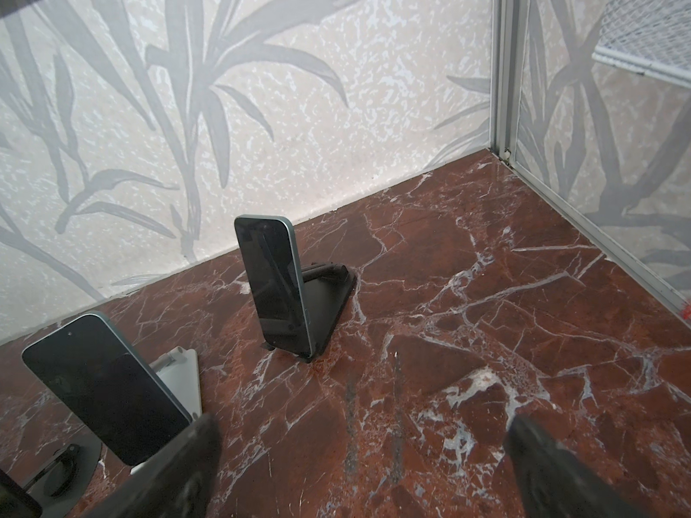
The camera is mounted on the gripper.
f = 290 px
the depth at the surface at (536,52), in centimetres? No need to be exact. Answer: 38 cm.
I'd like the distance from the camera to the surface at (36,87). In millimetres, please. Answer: 387 mm.
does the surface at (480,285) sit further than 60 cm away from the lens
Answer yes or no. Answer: No.
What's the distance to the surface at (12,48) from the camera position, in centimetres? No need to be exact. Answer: 36 cm.
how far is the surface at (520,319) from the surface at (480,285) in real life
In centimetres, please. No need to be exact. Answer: 5 cm.
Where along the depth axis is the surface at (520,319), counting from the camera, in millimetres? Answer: 286 mm.
